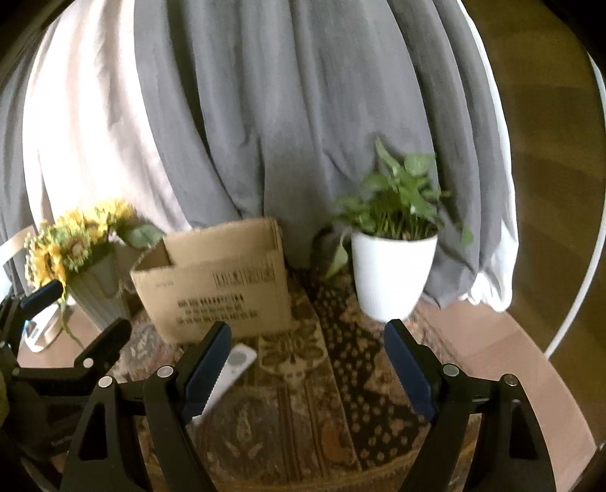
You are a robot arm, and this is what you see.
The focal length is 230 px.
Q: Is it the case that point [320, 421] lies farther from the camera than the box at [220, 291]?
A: no
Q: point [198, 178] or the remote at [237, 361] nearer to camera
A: remote at [237, 361]
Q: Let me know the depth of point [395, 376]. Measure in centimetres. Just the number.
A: 27.2
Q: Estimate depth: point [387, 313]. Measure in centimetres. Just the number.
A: 36.1
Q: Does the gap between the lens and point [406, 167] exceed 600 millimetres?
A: no
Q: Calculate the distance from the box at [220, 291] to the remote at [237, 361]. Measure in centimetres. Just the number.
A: 10.5
